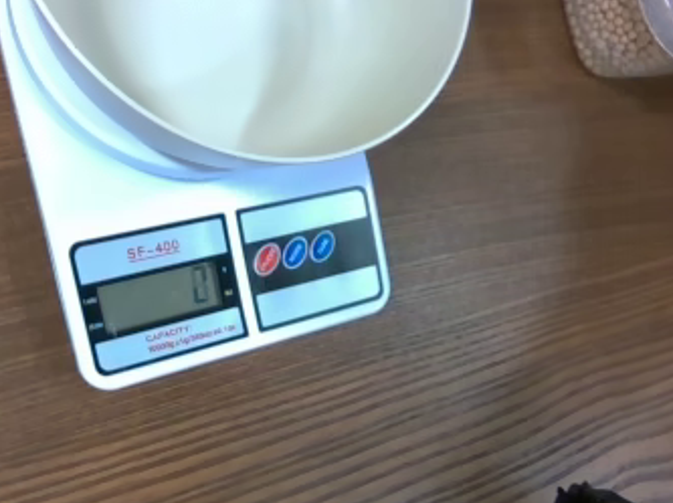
To drag the display toward the middle of the image, which side of it do you hold, right or left? Right
Is it true that the display is anywhere but the right half of the image? Yes
Hit the scale seen at (217, 261) sideways toward the nearest side edge of the frame. Which way is that, left or right? Left
